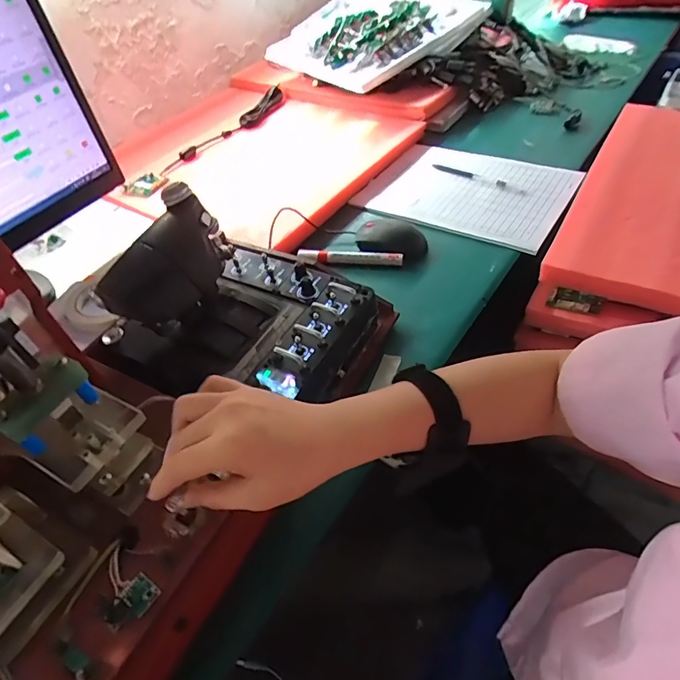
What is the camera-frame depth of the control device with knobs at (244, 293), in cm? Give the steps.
Edges: (120, 255), (359, 391)
Physical size parallel to the image plane ≈ 28.1 cm
Size in the image = sqrt((359 - 120)^2 + (391 - 255)^2) = 275 px
Focal length ≈ 460 px
Depth = focal length * physical size / size in the image = 460 * 28.1 / 275 = 47.0 cm
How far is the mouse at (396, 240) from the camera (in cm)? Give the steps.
Edges: (356, 232), (428, 250)
Physical size parallel to the image plane ≈ 10.0 cm
Size in the image = sqrt((428 - 356)^2 + (250 - 232)^2) = 74 px
Depth = focal length * physical size / size in the image = 460 * 10.0 / 74 = 62.2 cm
